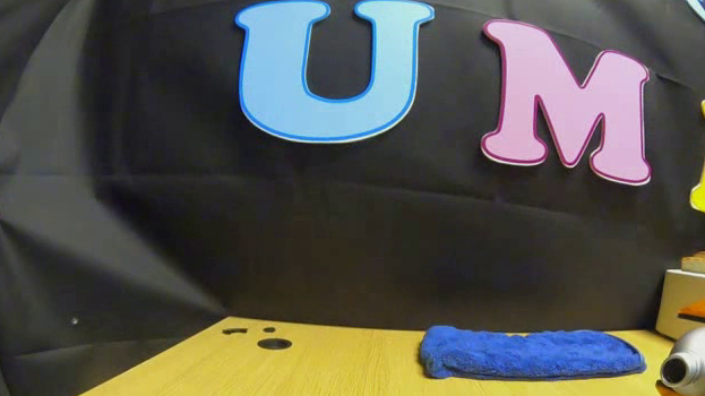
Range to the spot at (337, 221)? It's roughly 63.4cm from the lens.
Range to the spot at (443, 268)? It's roughly 63.2cm from the lens.
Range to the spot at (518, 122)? It's roughly 59.1cm from the lens.
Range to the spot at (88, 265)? It's roughly 53.3cm from the lens.
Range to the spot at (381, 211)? It's roughly 62.6cm from the lens.
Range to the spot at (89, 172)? It's roughly 56.0cm from the lens.
